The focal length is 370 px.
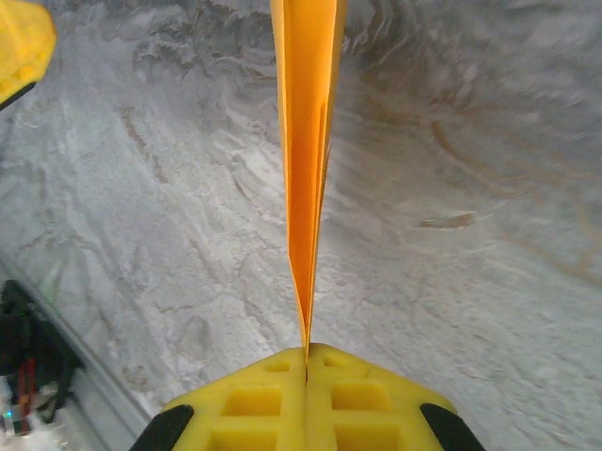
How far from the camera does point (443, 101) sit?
0.583ft

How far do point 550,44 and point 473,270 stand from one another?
102 mm

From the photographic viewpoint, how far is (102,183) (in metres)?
0.36

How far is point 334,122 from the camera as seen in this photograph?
21.3 centimetres

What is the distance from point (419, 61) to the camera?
0.19 m

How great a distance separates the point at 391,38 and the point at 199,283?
0.20 m

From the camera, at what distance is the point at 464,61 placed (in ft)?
0.57

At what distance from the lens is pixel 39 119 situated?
48.7cm

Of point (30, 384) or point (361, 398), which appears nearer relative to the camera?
point (361, 398)

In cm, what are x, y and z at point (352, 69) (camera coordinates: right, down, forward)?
(2.9, -9.1, 21.1)

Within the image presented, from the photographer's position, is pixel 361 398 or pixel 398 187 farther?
pixel 398 187

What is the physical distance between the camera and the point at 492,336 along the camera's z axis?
15.2 centimetres

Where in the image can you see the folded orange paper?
[308, 141]

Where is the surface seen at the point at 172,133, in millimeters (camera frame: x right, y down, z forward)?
(-108, -77, 304)

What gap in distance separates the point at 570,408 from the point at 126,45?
447 millimetres

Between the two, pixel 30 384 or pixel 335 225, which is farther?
pixel 30 384

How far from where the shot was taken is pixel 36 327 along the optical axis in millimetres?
379

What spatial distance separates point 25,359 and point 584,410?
45.7 cm
